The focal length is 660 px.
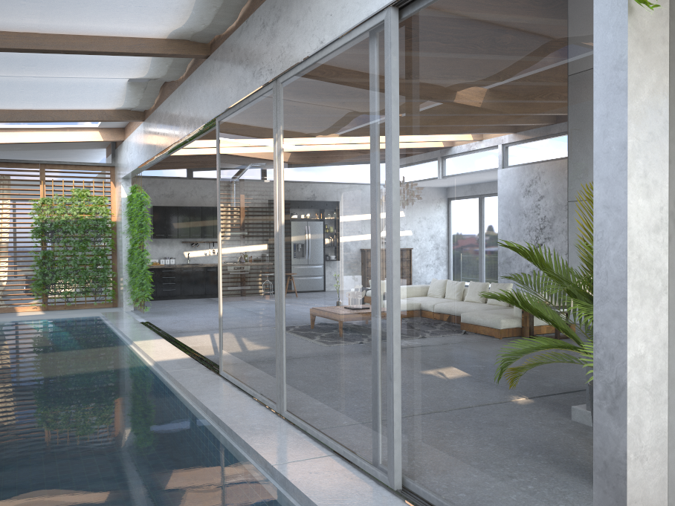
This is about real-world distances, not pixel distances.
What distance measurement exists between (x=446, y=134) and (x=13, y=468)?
352 centimetres

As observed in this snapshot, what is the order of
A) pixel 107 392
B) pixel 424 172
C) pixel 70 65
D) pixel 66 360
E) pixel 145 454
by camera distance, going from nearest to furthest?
pixel 424 172, pixel 145 454, pixel 107 392, pixel 70 65, pixel 66 360

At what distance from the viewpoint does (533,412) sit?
9.26ft

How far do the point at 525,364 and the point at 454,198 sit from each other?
0.92 metres

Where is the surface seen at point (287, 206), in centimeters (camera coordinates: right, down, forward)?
(-39, -37, 517)

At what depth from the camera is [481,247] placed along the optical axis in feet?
10.3

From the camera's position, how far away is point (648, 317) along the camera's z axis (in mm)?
2305

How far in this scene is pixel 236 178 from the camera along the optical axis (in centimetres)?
637

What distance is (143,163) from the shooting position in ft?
36.5

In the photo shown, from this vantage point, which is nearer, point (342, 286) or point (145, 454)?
point (342, 286)

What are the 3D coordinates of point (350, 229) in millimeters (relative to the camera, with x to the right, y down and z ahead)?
(83, -146, 4185)

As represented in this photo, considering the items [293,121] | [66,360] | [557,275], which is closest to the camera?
[557,275]

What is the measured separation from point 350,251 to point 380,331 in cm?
60

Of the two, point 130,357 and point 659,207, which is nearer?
point 659,207

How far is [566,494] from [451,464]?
2.62 ft

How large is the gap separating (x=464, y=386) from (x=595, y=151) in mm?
1391

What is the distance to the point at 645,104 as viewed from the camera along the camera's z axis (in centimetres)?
228

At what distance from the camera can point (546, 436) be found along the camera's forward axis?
2.76 metres

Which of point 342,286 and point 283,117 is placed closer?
point 342,286

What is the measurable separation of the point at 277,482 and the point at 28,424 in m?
2.55

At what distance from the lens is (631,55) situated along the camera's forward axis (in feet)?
7.38

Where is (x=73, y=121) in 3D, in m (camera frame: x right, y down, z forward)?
(-4.21, -2.10, 10.58)

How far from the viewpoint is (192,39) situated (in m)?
7.05
